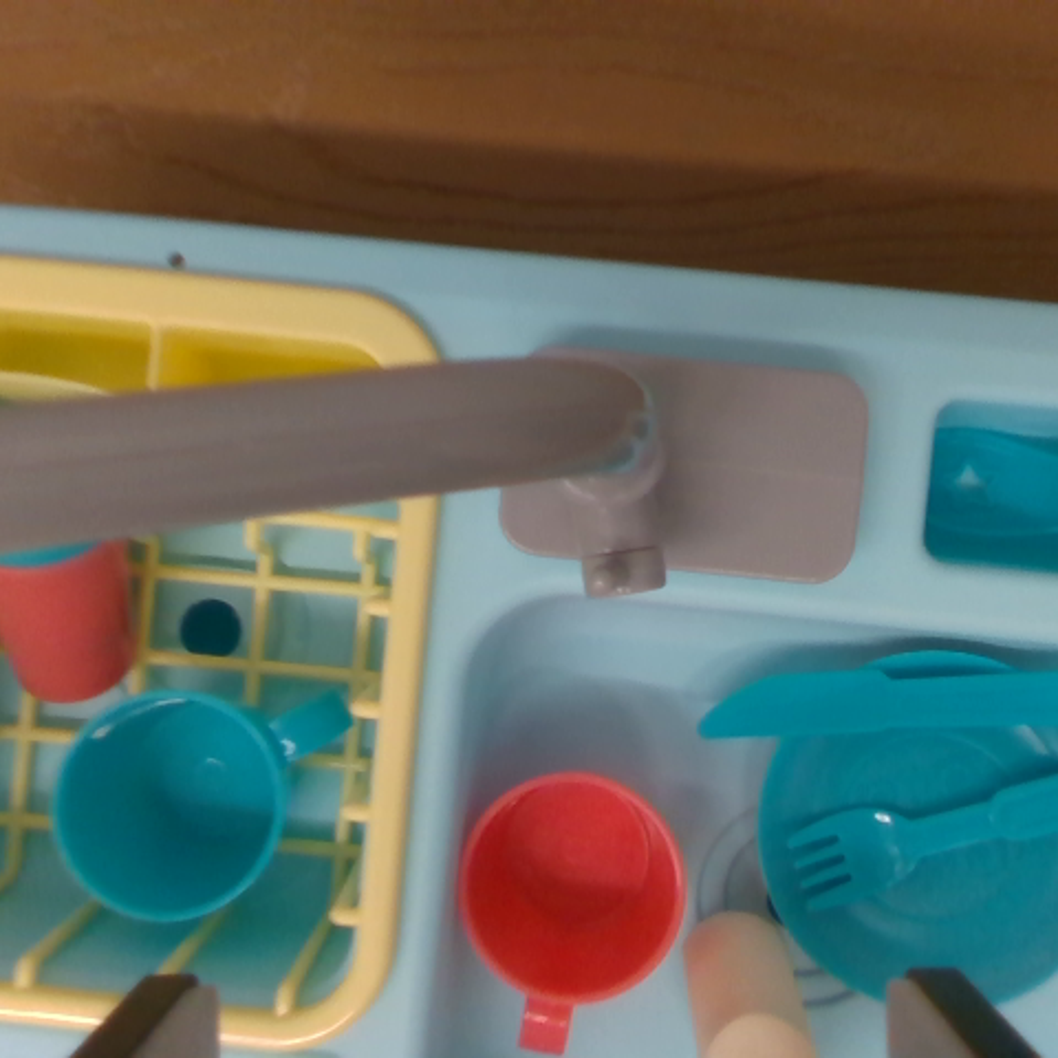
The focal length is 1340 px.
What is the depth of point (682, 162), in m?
0.432
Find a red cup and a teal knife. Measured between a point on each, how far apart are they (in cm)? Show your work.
Red cup: at (574, 869), depth ≈ 38.8 cm
Teal knife: at (799, 704), depth ≈ 37.3 cm
Difference in the image plane ≈ 7.9 cm
Depth difference = 38.8 − 37.3 = 1.5 cm
Straight-line distance = √(difference in the image plane² + depth difference²) = √(7.9² + 1.5²) = 8.0 cm
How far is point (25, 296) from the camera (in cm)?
33.4
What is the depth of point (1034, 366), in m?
0.325
